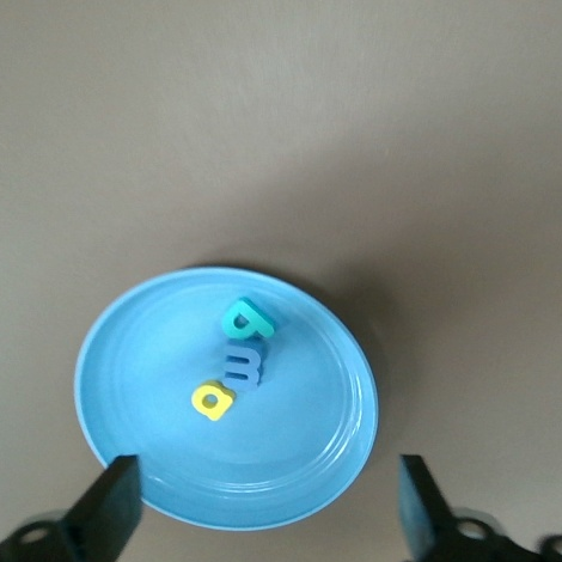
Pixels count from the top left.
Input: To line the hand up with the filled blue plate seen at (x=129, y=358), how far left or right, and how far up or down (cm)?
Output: Left by 10.3 cm / up by 0.6 cm.
